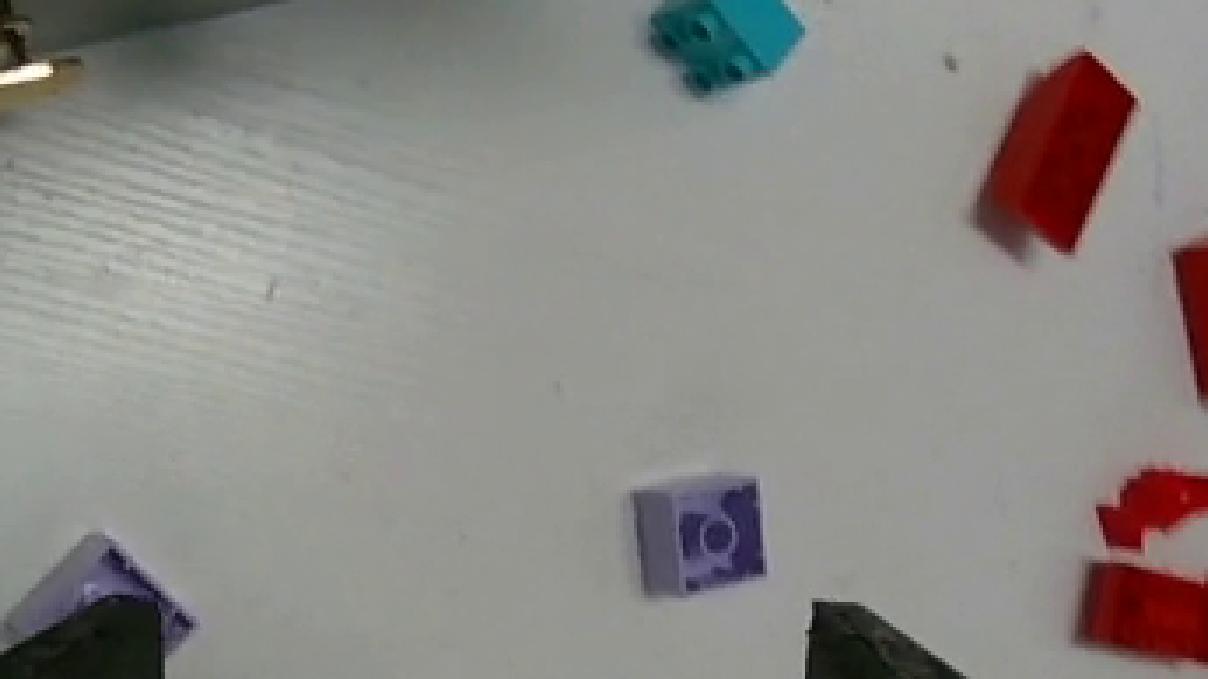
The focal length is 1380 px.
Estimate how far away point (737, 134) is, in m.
0.434
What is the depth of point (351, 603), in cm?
38.8
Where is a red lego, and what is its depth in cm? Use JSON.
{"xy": [1069, 120], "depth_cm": 46.8}
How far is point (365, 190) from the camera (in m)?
0.381
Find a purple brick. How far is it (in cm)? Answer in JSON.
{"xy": [698, 523], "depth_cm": 41.5}
